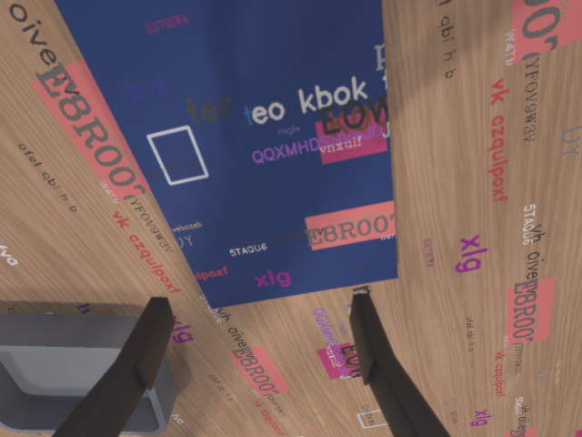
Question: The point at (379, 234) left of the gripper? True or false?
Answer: False.

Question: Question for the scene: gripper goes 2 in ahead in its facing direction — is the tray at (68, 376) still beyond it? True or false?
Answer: True.

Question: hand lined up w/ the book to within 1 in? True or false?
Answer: False.

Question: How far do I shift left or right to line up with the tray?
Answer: 8.2 in left.

